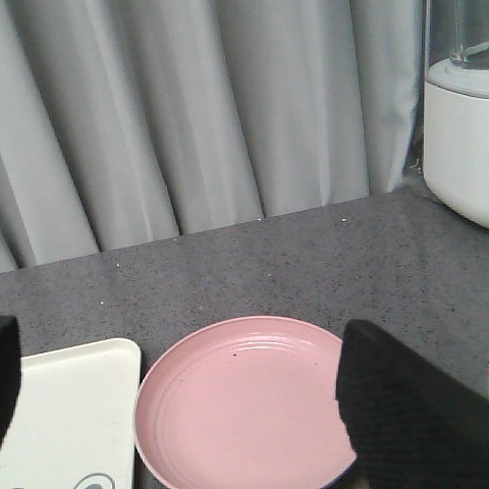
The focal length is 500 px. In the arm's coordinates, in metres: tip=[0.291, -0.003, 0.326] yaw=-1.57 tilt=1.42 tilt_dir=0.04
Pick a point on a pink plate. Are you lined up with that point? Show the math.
Pink plate: at (237, 408)
Spot straight below the gripper: below the image
Gap right in the image ≈ -0.014 m
Gap up in the image ≈ 0.213 m
Image right, in the arm's axes = (cos(yaw), sin(yaw)) = (cos(-1.57), sin(-1.57)) = (0.001, -1.000)
Image up, in the arm's axes = (-sin(yaw), cos(yaw)) = (1.000, 0.001)
Move = gap right · image right + gap up · image up = -0.014 · (0.001, -1.000) + 0.213 · (1.000, 0.001) = (0.213, 0.014) m
New position = tip + move = (0.291, -0.003) + (0.213, 0.014) = (0.504, 0.011) m
Length of the move = √(0.213² + 0.014²) = 0.213 m
Lined up (within 0.02 m)? 0.213 ≥ 0.02, so no
